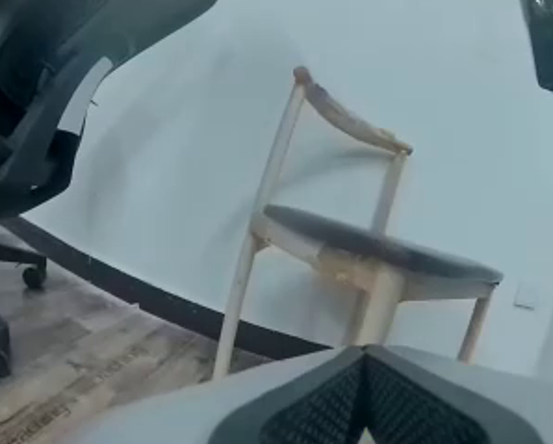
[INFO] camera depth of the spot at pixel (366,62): 72.5 centimetres
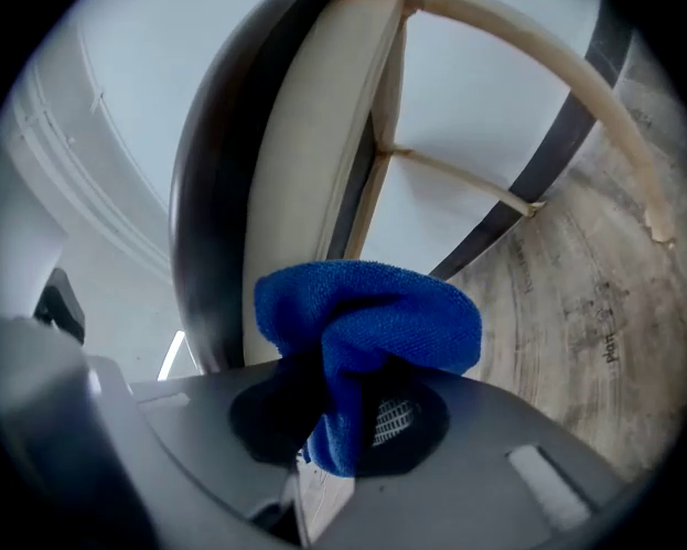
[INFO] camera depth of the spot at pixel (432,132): 25.0 centimetres
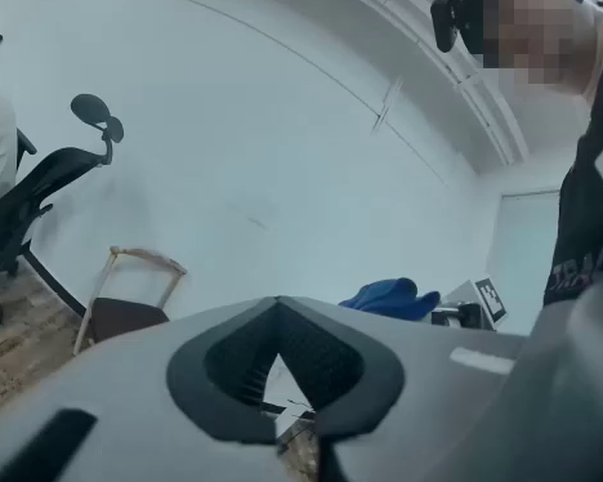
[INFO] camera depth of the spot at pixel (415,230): 140.4 centimetres
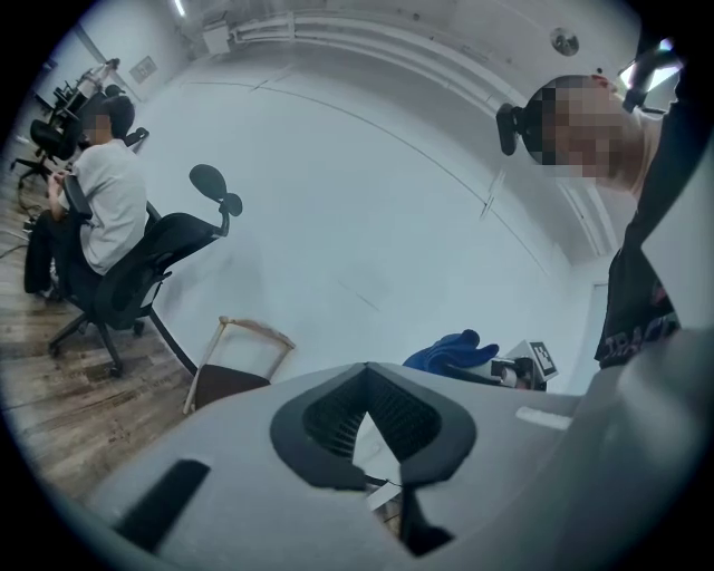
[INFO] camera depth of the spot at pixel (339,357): 85.2 centimetres
